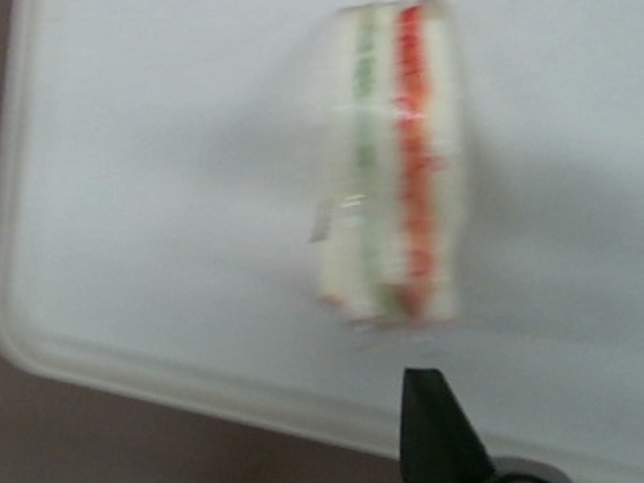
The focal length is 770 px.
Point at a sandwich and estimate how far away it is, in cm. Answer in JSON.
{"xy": [396, 162], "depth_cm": 33.5}
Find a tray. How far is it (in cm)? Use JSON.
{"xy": [158, 44], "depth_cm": 36.9}
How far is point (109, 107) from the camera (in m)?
0.380
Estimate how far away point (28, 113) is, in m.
0.386
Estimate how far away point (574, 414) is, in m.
0.375
